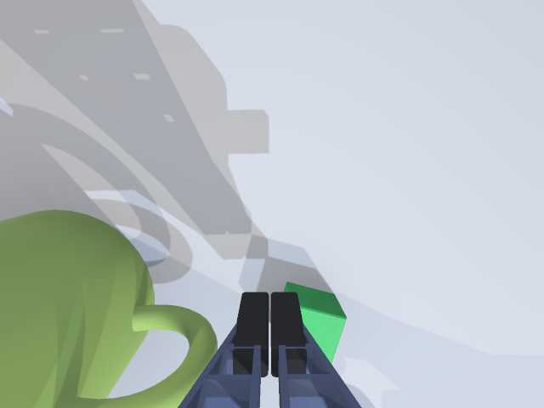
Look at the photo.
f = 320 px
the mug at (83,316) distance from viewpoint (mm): 102
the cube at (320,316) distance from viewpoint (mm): 134
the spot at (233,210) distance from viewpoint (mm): 151
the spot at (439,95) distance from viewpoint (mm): 146
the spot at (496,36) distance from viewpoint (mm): 143
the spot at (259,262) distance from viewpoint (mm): 156
